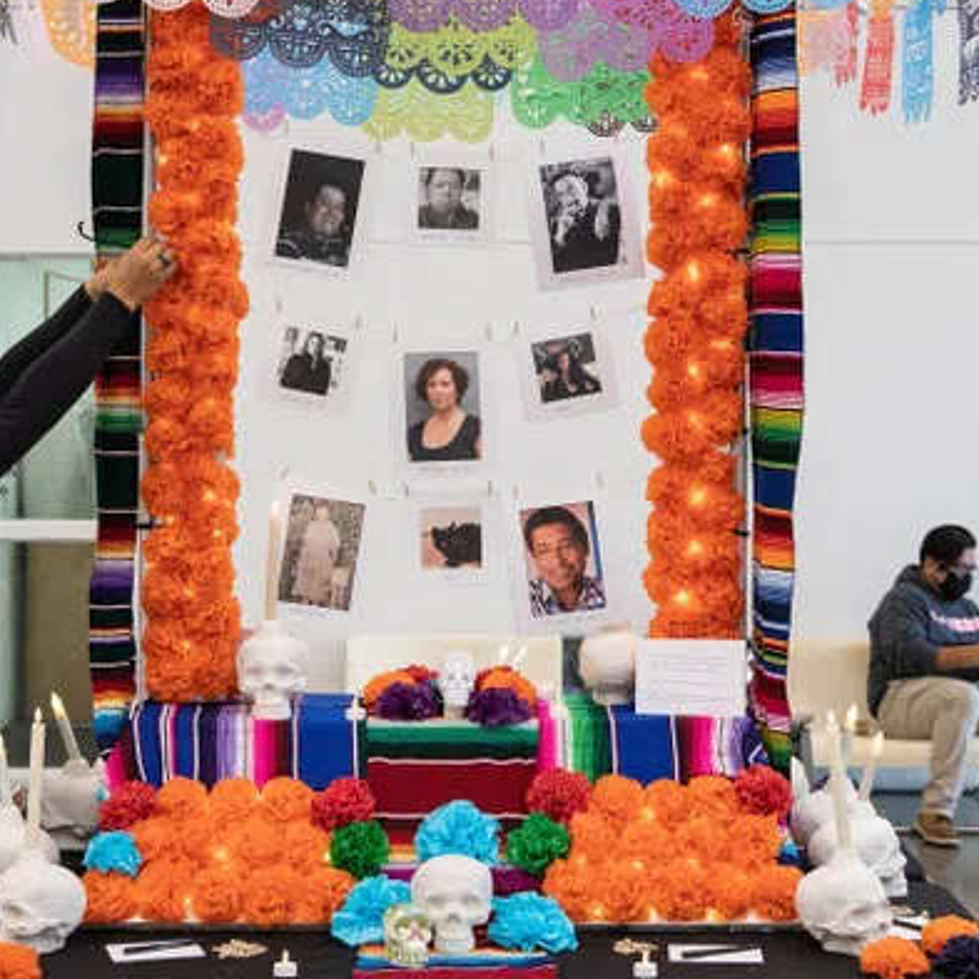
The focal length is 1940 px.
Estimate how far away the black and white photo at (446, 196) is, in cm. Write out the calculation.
Opposite edges: (451, 160), (451, 243)
Physical span ≈ 22.7 cm
Span in the image = 243 − 160 = 83 px
Depth = focal length × physical span / span in the image = 1940 × 22.7 / 83 = 530.6 cm
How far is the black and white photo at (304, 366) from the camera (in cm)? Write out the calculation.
Opposite edges: (271, 368), (351, 384)
Physical span ≈ 22.3 cm
Span in the image = √((351 − 271)² + (384 − 368)²) = 82 px
Depth = focal length × physical span / span in the image = 1940 × 22.3 / 82 = 527.6 cm
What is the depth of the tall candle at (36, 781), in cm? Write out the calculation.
Opposite edges: (37, 711), (37, 851)
Physical span ≈ 29.3 cm
Span in the image = 851 − 711 = 140 px
Depth = focal length × physical span / span in the image = 1940 × 29.3 / 140 = 406.0 cm
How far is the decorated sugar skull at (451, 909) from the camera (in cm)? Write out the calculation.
Opposite edges: (451, 854), (451, 953)
Physical span ≈ 20.0 cm
Span in the image = 953 − 854 = 99 px
Depth = focal length × physical span / span in the image = 1940 × 20.0 / 99 = 391.9 cm
